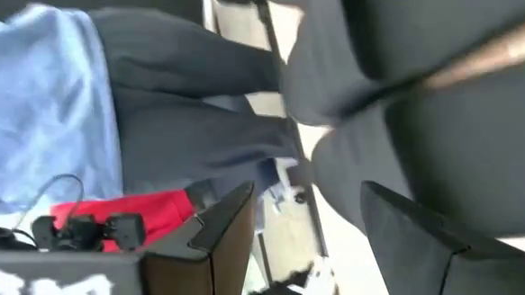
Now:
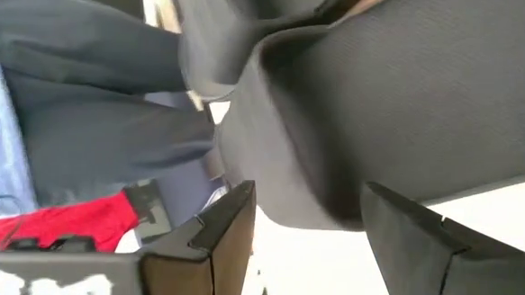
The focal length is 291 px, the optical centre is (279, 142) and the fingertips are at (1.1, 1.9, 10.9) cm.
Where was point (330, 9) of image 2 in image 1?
[435, 68]
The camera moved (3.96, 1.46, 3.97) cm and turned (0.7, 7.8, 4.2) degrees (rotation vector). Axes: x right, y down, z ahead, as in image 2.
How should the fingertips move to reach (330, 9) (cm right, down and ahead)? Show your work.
In image 1: (435, 68)
Lens distortion: small
Corrected for the turn = (435, 68) rotated by (-0.7, -7.8, -4.2) degrees = (382, 67)
Disparity in y = 67 − 9 = 58 px
Pixels from centre = 67 − 142 = -75 px
Depth = (focal length × move down − pixels from centre × move ahead) ÷ disparity = (291 × 1.46 − (-75) × 3.97) ÷ 58 = (424.86 − (-297.75)) ÷ 58 = 722.61 ÷ 58 = 12.5 cm
Right of the camera = (x − centre x) × depth ÷ focal length = (330 − 279) × 12.5 ÷ 291 = 2.2 cm
Down from the camera = (y − centre y) × depth ÷ focal length = (9 − 142) × 12.5 ÷ 291 = -5.7 cm
From the fingertips = (right, down, depth) − fingertips = (2.2, -5.7, 12.5) − (1.1, 1.9, 10.9) = (1.1, -7.6, 1.6) cm
Would closing now pinch that exact spot? no
